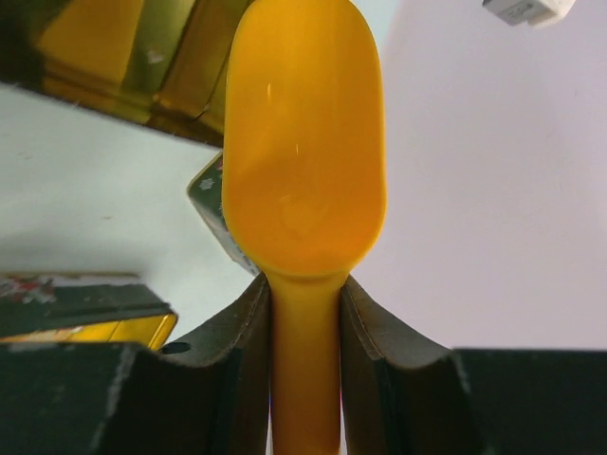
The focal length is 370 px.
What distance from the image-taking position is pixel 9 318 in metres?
0.194

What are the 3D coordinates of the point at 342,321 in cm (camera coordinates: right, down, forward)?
(0.9, 2.3, 9.2)

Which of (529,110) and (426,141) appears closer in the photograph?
(529,110)

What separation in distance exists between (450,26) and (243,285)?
41.7 cm

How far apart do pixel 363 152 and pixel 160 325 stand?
0.858 feet

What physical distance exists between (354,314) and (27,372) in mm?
72

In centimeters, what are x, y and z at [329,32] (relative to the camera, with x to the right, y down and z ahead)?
(0.7, -6.1, 11.4)

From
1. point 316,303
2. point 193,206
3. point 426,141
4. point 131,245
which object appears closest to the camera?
point 316,303

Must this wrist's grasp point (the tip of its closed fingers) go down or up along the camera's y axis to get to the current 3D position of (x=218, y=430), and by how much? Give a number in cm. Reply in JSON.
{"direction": "down", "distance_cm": 1.7}

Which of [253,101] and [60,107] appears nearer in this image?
[253,101]

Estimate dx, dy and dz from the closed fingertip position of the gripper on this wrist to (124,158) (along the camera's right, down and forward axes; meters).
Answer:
(-0.120, -0.064, 0.096)

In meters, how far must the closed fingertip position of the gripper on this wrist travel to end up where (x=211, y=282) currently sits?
0.311

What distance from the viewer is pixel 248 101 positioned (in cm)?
11.3

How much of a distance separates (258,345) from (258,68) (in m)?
0.081

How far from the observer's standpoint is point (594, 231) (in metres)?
0.430

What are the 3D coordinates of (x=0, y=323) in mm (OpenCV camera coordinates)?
(-158, 48, 188)

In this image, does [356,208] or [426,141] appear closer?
[356,208]

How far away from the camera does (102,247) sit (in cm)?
27.2

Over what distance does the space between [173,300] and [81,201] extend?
182mm

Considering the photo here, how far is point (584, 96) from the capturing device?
0.384 meters

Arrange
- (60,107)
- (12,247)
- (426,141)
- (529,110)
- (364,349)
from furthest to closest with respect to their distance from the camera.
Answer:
(426,141) → (529,110) → (12,247) → (60,107) → (364,349)

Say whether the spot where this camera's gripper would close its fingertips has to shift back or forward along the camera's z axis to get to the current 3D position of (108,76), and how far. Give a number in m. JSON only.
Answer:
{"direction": "forward", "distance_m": 0.053}

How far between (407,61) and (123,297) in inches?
16.91

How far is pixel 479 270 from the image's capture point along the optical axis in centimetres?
54.1

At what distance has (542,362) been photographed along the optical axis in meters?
0.033

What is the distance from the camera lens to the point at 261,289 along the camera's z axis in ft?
0.367

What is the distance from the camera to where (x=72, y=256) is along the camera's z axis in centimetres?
25.4
